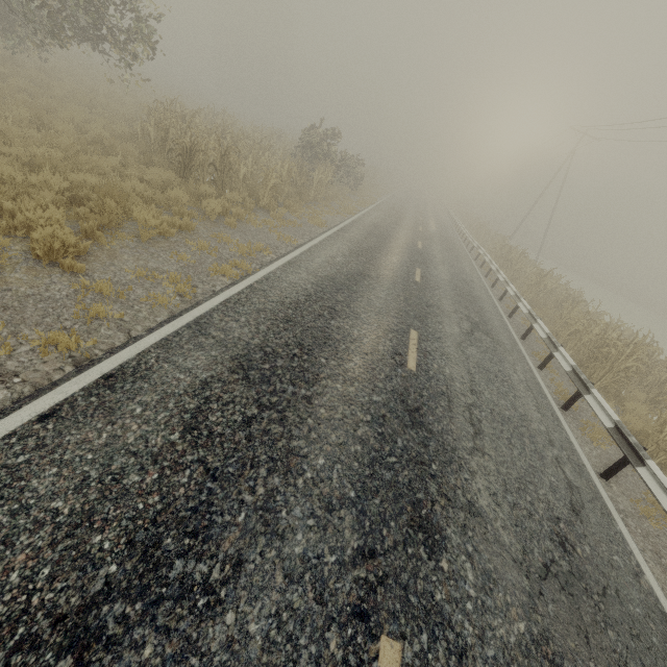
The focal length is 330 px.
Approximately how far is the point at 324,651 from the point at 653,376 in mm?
14410

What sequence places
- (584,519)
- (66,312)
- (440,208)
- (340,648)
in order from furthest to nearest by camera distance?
1. (440,208)
2. (584,519)
3. (66,312)
4. (340,648)

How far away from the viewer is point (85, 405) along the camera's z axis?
3277 millimetres

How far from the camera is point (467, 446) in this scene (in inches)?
194

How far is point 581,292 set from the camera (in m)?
18.5

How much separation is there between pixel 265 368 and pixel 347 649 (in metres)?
3.07

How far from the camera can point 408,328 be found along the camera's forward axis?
7648 mm

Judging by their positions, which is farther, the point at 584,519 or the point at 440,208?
the point at 440,208

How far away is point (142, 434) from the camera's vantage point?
3223 mm

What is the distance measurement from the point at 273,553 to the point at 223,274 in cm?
547

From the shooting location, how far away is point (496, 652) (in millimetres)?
2795

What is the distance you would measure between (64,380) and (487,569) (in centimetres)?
477

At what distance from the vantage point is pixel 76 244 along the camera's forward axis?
544 centimetres

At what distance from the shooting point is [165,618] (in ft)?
7.22

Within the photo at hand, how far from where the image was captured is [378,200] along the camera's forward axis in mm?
27922

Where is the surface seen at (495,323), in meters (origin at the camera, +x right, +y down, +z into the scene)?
(5.38, -0.33, 11.08)

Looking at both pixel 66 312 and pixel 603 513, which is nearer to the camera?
pixel 66 312

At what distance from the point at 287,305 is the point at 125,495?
13.9ft

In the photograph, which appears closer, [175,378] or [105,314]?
[175,378]

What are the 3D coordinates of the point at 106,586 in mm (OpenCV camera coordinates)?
(-1517, 1692, 2232)

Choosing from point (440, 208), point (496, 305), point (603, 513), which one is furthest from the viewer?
point (440, 208)

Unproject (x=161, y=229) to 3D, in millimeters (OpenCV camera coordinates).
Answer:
(-3754, -2257, 7258)
